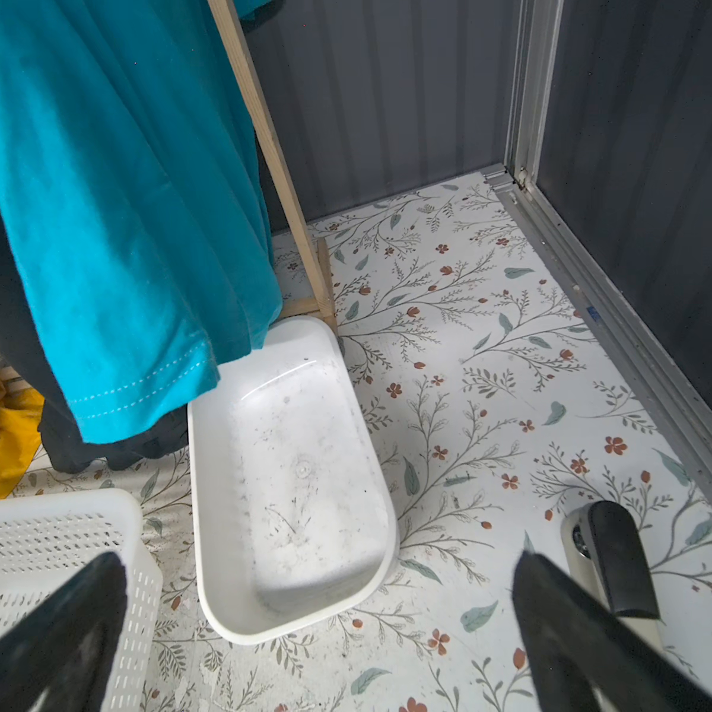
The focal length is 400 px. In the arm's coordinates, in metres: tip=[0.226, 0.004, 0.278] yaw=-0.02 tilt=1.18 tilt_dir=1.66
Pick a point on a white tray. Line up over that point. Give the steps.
White tray: pixel (206, 505)
Going straight down, the gripper lands at: (415, 667)
Gap right in the image ~ -0.164 m
Gap up in the image ~ 0.107 m
Image right, in the arm's axes = (cos(yaw), sin(yaw)) = (cos(-0.02), sin(-0.02)) = (1.000, -0.020)
Image up, in the arm's axes = (-sin(yaw), cos(yaw)) = (0.020, 1.000)
Move = gap right * image right + gap up * image up = -0.164 * (1.000, -0.020) + 0.107 * (0.020, 1.000) = (-0.162, 0.110) m
Goal = tip + move = (0.226, 0.004) + (-0.162, 0.110) = (0.064, 0.114) m
Distance to move = sqrt((-0.162)**2 + 0.110**2) = 0.196 m
Lined up to begin with (within 0.02 m)? 0.196 >= 0.02, so no
